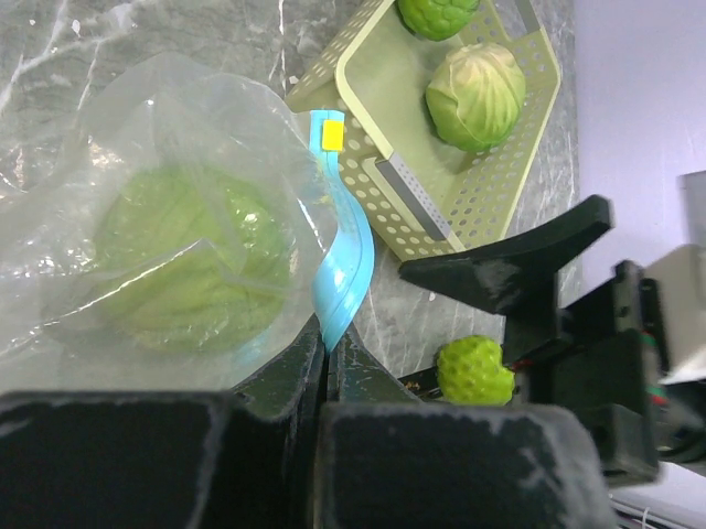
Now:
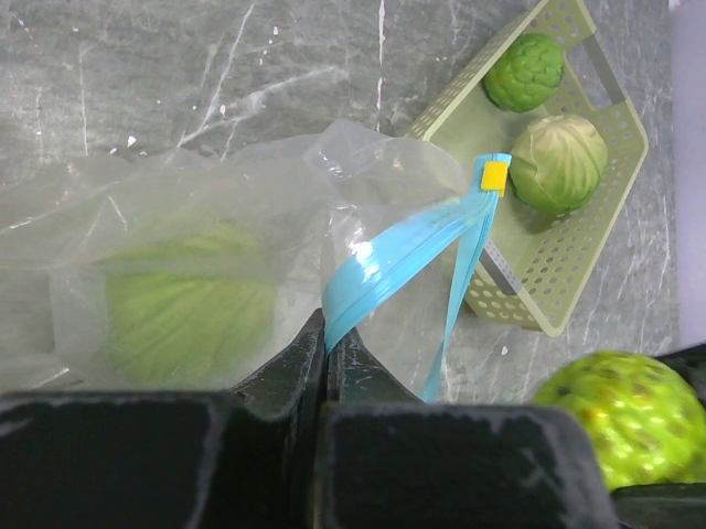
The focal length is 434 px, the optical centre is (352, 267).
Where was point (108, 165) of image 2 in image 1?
out of view
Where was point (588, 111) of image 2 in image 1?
[504, 41]
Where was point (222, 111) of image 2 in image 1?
[75, 29]
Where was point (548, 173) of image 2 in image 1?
[469, 107]
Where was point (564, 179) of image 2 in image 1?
[485, 113]
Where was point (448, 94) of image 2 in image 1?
[360, 16]
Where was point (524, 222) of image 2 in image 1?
[445, 161]
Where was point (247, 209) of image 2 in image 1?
[127, 159]
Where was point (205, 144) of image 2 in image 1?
[57, 74]
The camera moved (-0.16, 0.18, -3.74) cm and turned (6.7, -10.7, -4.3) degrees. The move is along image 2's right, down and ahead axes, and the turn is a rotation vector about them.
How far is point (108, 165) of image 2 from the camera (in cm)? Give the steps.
Match in image 1: out of view, so can't triangulate
Estimated depth ≈ 26.4 cm
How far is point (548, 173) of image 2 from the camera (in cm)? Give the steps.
Match in image 1: (469, 107)
Lens distortion: small
With the camera's turn undone = (469, 107) rotated by (-6.7, 10.7, 4.3) degrees = (566, 166)
Disparity in x = 566 - 548 = 18 px
Pixels from centre = 566 - 352 = 214 px
Depth = (focal length · move right - pixels from centre · move ahead) / disparity = (434 · (-0.16) - 214 · (-3.74)) / 18 = (-69.44 - (-800.36)) / 18 = 730.92 / 18 = 40.6 cm
